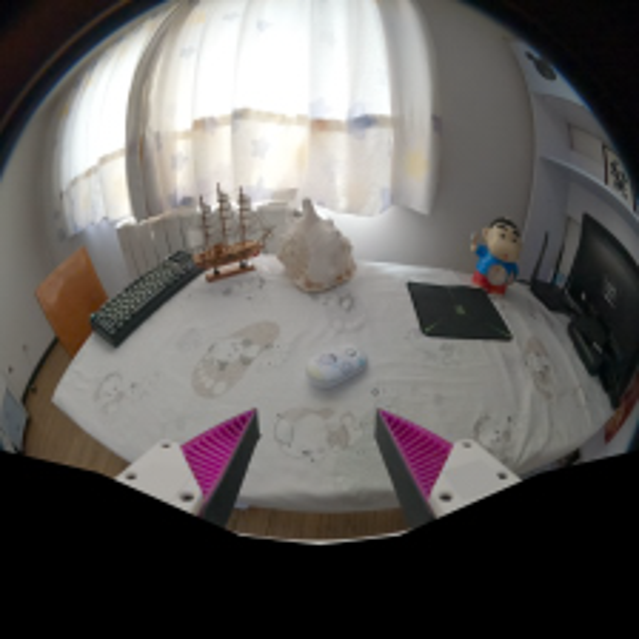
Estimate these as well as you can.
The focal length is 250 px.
If this photo were flipped vertically, which side of the blue figurine would the white shell-like ornament appear on, left or right?
Answer:
left
To push the model ship toward the blue figurine, should I put my hand on the left or right side of the model ship, as seen from the camera?
Answer:
left
